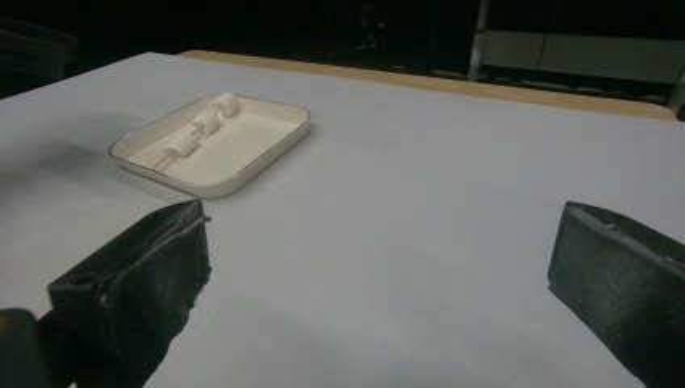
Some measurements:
Query: The spot at pixel column 501, row 235 and the spot at pixel column 608, row 21: which one is nearer to the camera?
Result: spot at pixel column 501, row 235
Query: Along the viewing direction, how far away is the spot at pixel column 67, row 117 (cm)? Leave out the unit.
Result: 43.1
Query: The spot at pixel column 340, row 173 is how far from the camera (cm)? Leave out the unit.
Result: 29.7
Query: Estimate how far the spot at pixel column 328, row 354 lies from the spot at pixel column 501, row 235 in the physical scene. Report lengths in cm. Leave out the unit.
Result: 13.5
